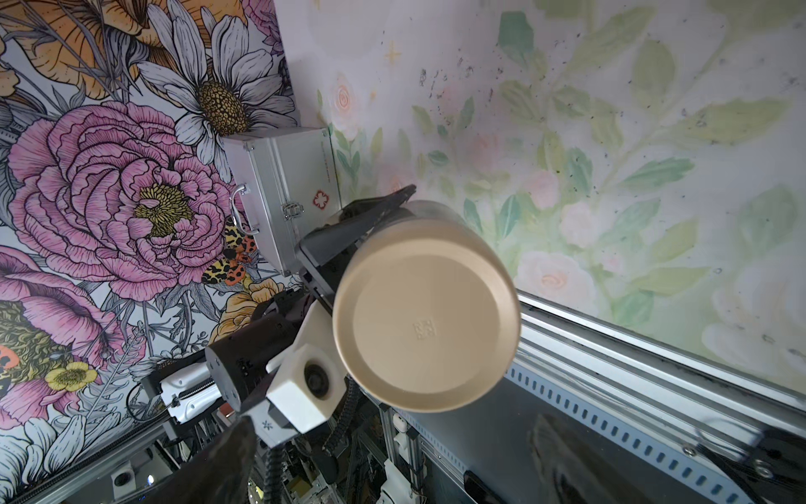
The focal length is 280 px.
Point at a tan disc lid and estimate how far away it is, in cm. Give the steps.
Position in the image: (426, 310)
Endpoints: (426, 219), (426, 411)
Span in the image = 411 - 219 = 192 px
Physical span ≈ 7.6 cm
Distance from the camera = focal length * physical span / span in the image = 280 * 7.6 / 192 = 11.1 cm
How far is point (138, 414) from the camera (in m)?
0.624
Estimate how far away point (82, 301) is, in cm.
51.4
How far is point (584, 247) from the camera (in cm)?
29.7
